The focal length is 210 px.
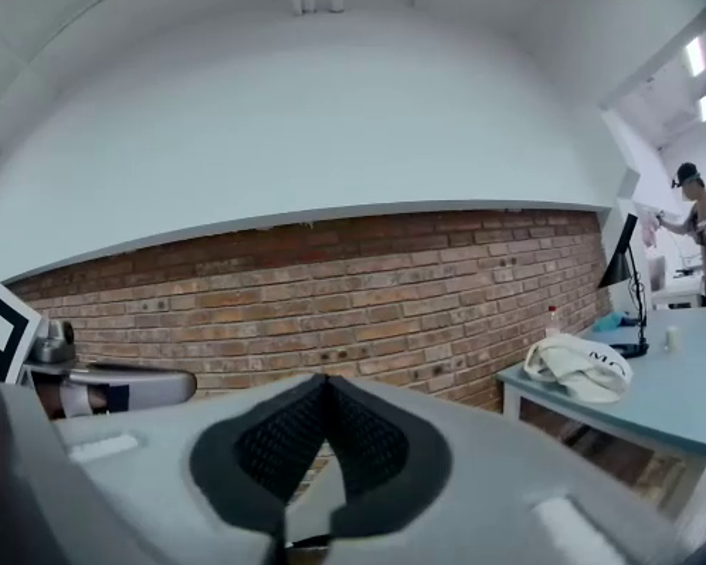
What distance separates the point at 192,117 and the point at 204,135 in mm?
145

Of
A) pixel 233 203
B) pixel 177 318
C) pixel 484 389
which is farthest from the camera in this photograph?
pixel 484 389

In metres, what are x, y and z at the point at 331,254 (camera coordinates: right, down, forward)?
(-0.076, -0.097, 0.740)

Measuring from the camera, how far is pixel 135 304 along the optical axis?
0.599 metres

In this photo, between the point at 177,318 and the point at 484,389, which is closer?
the point at 177,318

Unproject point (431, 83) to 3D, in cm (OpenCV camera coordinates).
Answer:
(38.9, -88.6, 73.1)

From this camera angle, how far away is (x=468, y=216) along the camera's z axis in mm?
843

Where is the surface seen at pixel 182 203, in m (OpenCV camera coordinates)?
(-0.549, -0.254, 0.536)

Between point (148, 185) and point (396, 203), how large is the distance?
881 millimetres

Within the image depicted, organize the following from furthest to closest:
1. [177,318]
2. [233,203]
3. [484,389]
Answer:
[484,389], [177,318], [233,203]

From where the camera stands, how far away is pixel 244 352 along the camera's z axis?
2.183ft

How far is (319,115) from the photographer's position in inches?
24.82

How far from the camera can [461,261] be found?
32.22 inches

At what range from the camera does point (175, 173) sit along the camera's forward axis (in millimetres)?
535

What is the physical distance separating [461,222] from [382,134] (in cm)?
46.9

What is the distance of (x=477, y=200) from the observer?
0.710m

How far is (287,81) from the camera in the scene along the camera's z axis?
0.625 meters

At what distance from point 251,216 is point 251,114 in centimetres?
42.2

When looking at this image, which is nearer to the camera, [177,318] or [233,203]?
[233,203]

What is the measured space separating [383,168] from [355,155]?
0.102 m

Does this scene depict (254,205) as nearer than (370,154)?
Yes

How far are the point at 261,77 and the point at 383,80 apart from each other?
1.683 ft

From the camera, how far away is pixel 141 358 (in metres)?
0.587
